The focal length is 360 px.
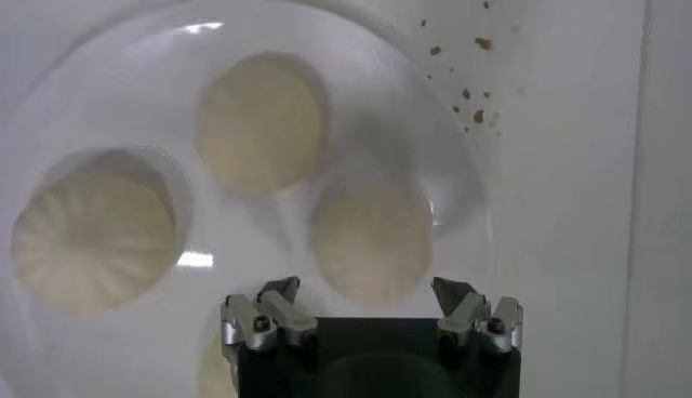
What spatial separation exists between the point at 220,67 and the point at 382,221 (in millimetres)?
149

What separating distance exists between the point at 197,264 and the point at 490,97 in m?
0.247

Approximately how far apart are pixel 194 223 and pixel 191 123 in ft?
0.212

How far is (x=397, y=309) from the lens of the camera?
268 mm

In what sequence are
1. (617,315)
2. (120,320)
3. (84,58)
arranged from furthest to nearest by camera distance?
(617,315), (120,320), (84,58)

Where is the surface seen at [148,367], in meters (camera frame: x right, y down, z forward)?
(-0.134, 0.111, 0.233)

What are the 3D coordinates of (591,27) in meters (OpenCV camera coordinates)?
(0.198, -0.141, 0.286)

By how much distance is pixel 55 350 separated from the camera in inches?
8.59

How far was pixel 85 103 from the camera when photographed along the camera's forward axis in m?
0.206

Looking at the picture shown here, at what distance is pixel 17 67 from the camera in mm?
213

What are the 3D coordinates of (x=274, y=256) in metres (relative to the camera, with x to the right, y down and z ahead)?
(-0.053, 0.039, 0.246)

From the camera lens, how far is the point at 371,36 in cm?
23.7

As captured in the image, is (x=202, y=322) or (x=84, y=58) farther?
(x=202, y=322)

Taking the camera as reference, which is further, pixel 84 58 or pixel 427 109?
pixel 427 109

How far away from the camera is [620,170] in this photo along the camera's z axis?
0.992 feet

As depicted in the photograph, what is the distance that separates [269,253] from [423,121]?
14.2 cm

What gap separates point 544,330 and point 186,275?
28.7 cm

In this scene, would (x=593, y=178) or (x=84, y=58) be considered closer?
(x=84, y=58)

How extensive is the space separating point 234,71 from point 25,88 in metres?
0.124

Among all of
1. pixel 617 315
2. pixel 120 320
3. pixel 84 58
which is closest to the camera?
pixel 84 58

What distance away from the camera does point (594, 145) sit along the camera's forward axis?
0.968ft

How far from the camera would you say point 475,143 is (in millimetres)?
274

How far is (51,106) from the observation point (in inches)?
7.84
